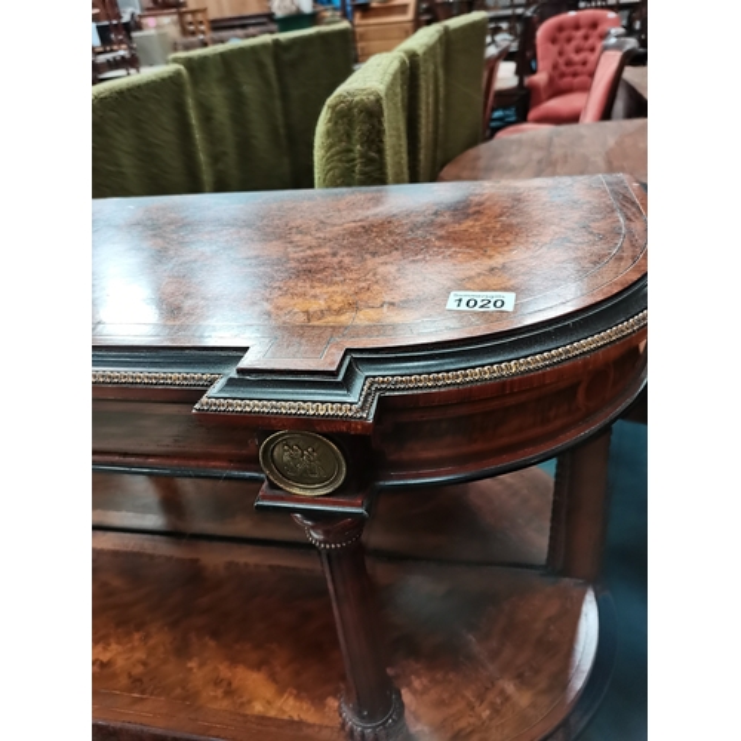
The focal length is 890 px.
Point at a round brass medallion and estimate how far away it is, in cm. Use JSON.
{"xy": [303, 463], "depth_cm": 65.0}
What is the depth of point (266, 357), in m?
0.65
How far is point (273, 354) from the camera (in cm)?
65.2
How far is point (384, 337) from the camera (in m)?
0.65
